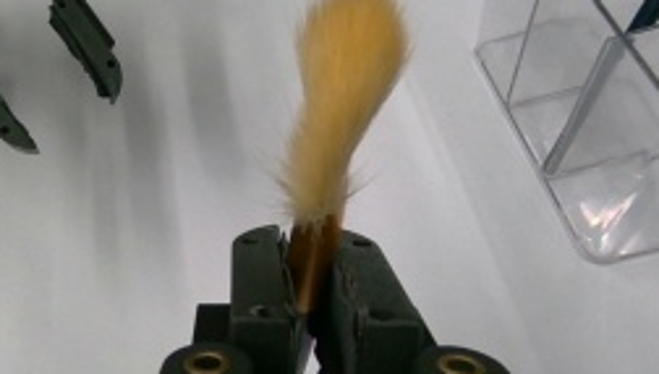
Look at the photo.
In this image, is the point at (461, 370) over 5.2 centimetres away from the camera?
yes

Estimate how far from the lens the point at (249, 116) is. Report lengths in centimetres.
29.5 centimetres

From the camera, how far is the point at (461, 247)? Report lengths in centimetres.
24.9 centimetres

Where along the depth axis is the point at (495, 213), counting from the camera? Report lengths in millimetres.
257 millimetres

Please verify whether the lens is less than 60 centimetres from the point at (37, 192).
yes

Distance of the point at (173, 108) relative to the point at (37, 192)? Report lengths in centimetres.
8.5 centimetres

